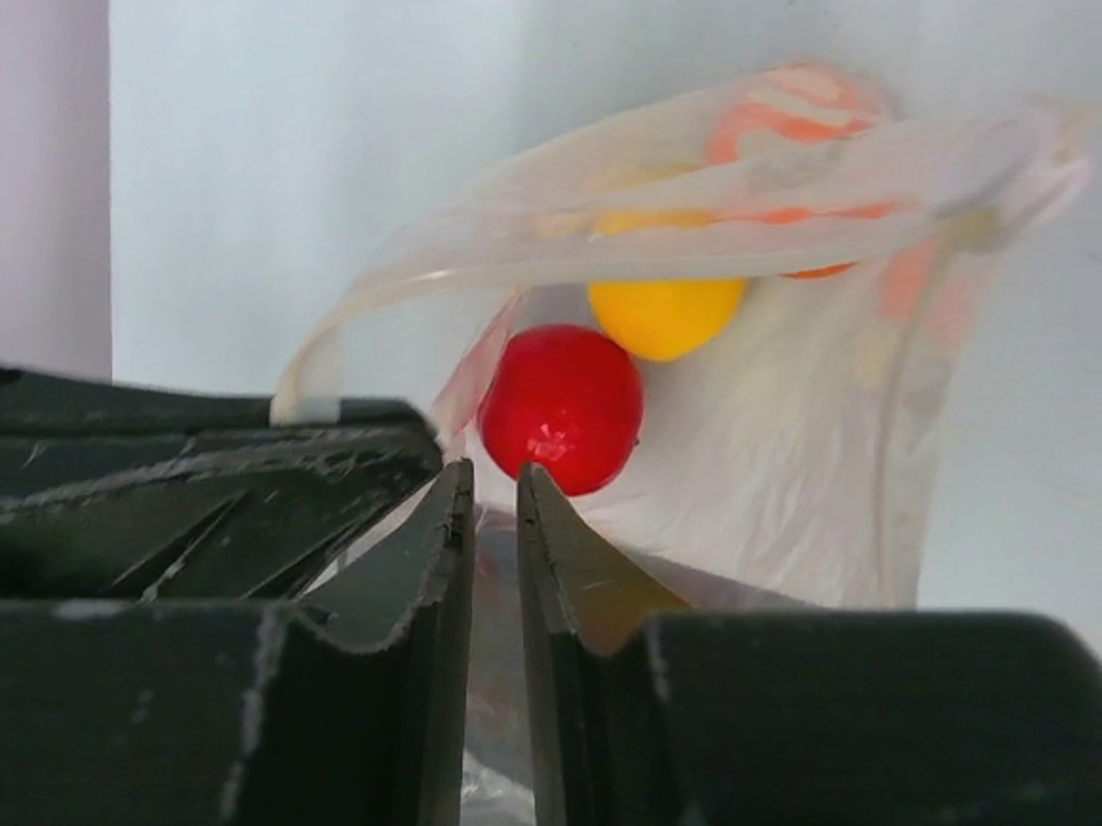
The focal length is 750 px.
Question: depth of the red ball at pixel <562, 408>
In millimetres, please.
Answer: 284 millimetres

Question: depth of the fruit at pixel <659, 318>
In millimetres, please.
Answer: 290 millimetres

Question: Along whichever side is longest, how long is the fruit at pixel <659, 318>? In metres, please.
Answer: 0.053 metres

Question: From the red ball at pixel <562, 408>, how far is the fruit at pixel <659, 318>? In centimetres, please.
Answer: 5.2 centimetres

